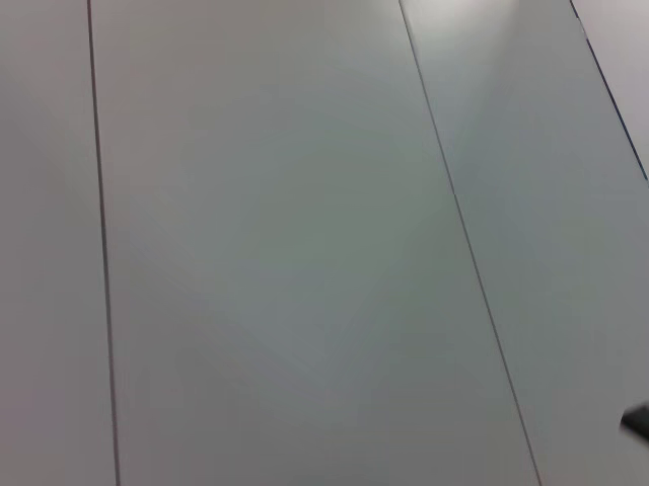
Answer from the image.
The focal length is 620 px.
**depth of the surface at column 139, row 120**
558 millimeters from the camera.

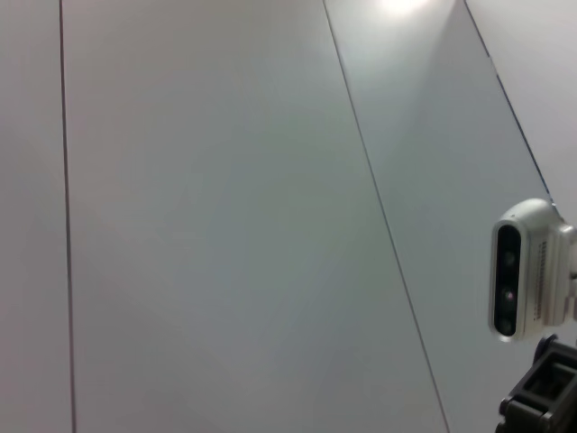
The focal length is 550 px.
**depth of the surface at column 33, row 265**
480 millimeters from the camera.

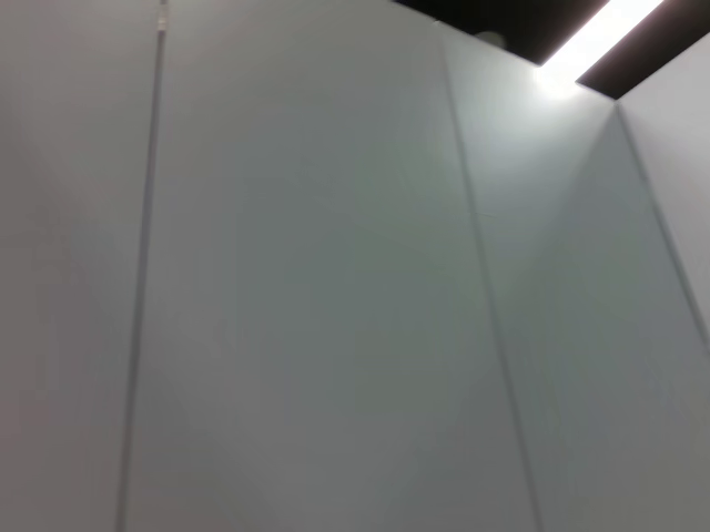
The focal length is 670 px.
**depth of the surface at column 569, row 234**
904 millimeters from the camera.

